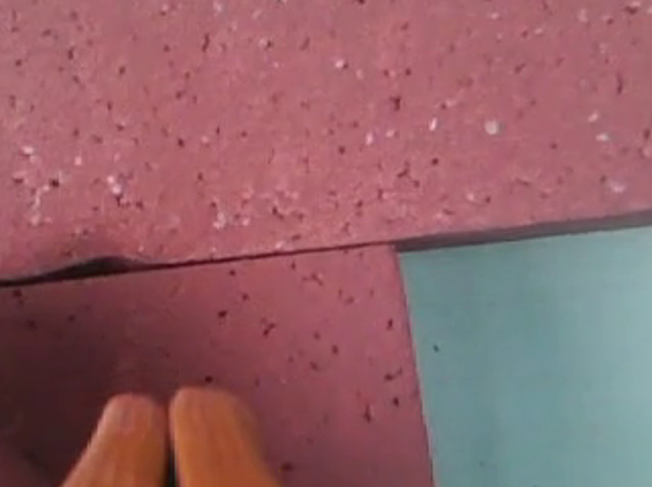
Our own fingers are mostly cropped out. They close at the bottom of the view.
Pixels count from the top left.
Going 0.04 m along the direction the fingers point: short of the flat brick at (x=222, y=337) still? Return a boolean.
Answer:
True
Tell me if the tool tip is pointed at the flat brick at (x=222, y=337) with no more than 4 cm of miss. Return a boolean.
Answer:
True
